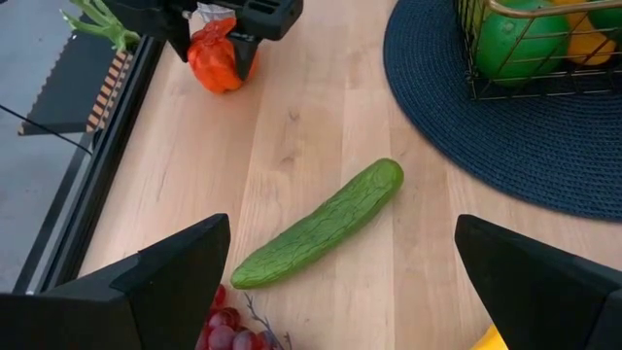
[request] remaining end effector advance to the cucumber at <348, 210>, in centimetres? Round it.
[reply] Estimated 13 cm.
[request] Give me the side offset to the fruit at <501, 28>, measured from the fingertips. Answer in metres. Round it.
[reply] Just about 0.13 m to the right.
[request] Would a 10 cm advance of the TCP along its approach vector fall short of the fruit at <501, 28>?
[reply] yes
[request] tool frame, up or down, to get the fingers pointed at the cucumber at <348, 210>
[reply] Move down.
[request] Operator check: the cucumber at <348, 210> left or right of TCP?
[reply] It's right for the cucumber at <348, 210>.
